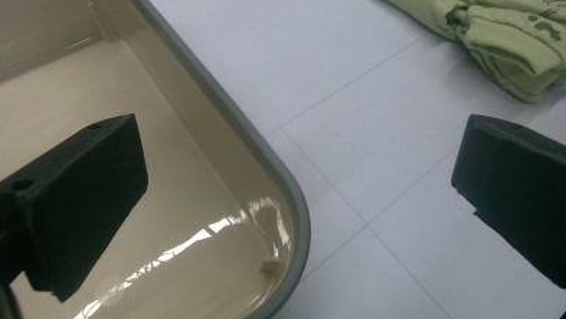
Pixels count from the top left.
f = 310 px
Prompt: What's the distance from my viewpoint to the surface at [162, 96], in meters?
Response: 0.24 m

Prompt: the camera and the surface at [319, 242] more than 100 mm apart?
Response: yes

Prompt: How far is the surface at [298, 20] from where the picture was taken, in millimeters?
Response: 286 mm

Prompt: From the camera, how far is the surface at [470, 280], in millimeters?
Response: 192 mm

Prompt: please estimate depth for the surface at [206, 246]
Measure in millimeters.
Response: 191 mm

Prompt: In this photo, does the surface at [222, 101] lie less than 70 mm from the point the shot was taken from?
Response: no

